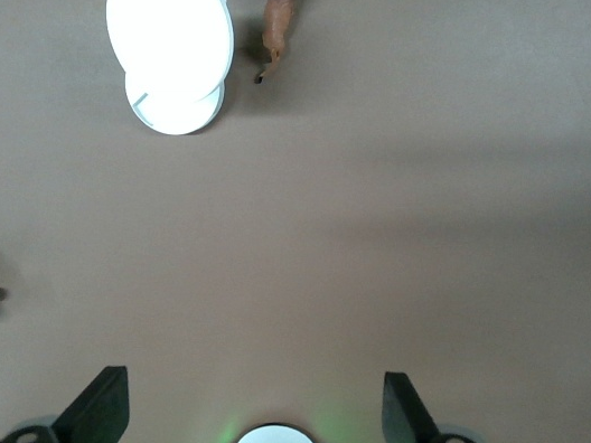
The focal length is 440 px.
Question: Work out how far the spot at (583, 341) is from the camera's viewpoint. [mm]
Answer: 679 millimeters.

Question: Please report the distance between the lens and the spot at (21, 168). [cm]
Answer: 58.9 centimeters.

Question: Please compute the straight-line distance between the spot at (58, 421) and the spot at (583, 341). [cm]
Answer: 77.6 centimeters.

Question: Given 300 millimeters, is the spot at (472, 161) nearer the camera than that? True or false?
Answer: False.

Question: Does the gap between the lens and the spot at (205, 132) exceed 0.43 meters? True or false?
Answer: True.

